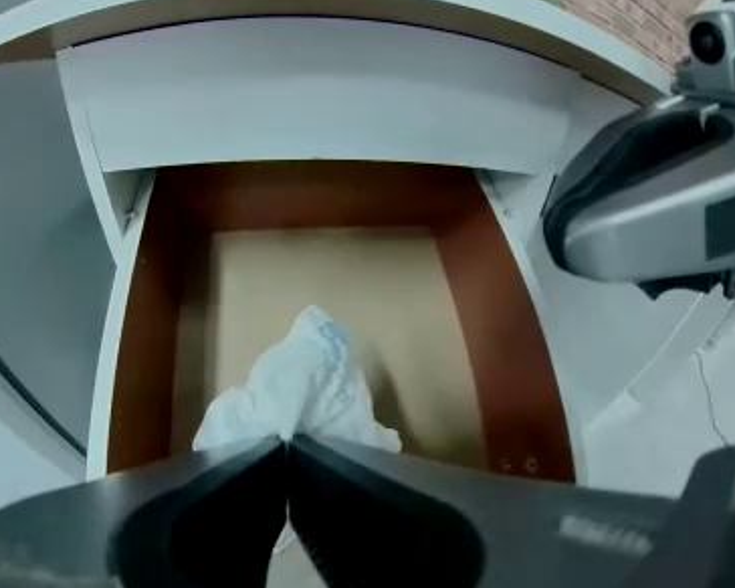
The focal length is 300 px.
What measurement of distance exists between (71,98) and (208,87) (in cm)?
8.2

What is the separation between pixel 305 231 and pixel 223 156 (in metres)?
0.168

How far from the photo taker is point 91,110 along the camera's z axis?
10.3cm

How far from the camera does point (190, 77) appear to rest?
11.4 cm

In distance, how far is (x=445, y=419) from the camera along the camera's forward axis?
0.260 meters

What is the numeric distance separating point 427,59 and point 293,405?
0.179 meters

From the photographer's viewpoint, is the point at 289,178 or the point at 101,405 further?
the point at 289,178

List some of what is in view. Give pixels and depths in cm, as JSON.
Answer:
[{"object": "open drawer", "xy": [126, 332], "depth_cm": 14.5}, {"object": "crumpled white wad", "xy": [299, 378], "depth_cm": 11.5}]

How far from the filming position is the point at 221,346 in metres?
0.242

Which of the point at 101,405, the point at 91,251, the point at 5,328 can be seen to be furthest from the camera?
the point at 91,251

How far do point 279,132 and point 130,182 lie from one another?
12.2 cm

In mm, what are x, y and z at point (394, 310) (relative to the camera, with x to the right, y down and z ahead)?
(26, 15, 295)

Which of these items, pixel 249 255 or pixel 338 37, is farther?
pixel 249 255

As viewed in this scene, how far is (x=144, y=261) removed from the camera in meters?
0.173

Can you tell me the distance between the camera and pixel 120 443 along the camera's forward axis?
125 mm

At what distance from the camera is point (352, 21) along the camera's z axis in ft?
0.388

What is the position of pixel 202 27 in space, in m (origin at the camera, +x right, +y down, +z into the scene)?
(-0.068, -0.128, 0.099)

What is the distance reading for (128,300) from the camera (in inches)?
5.84
